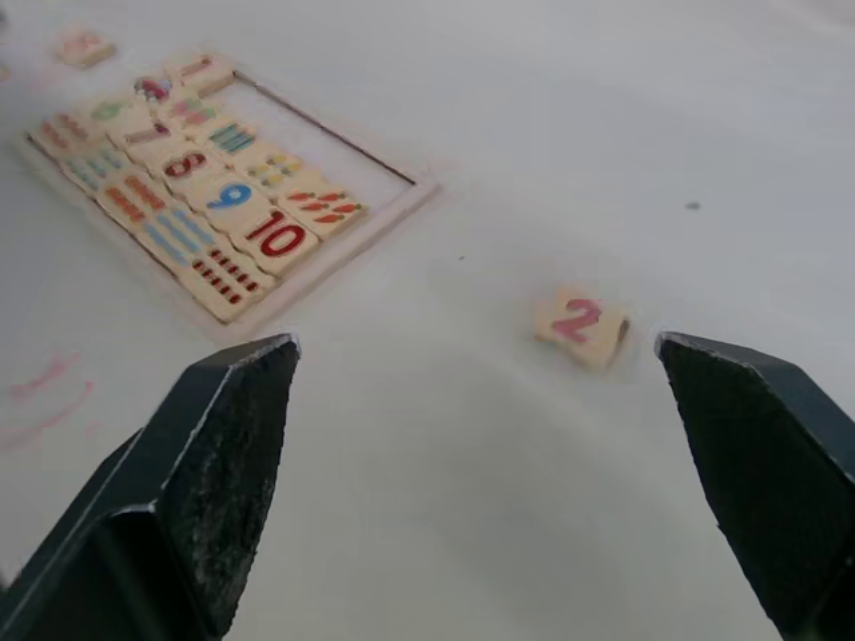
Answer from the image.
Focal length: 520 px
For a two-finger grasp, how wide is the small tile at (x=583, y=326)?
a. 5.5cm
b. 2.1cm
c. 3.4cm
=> c
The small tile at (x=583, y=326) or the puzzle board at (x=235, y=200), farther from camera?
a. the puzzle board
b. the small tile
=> a
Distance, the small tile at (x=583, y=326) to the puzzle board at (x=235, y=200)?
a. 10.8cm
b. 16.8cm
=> b
